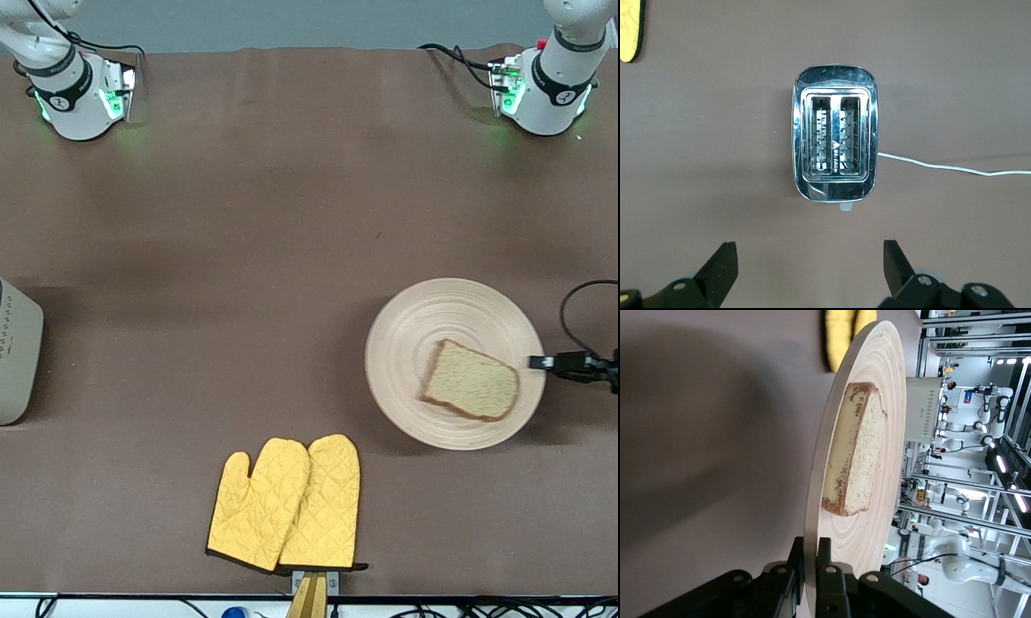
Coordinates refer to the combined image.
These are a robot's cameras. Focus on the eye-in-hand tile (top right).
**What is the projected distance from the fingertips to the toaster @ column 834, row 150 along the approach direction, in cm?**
29.5 cm

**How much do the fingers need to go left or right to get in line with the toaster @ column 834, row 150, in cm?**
2.7 cm right

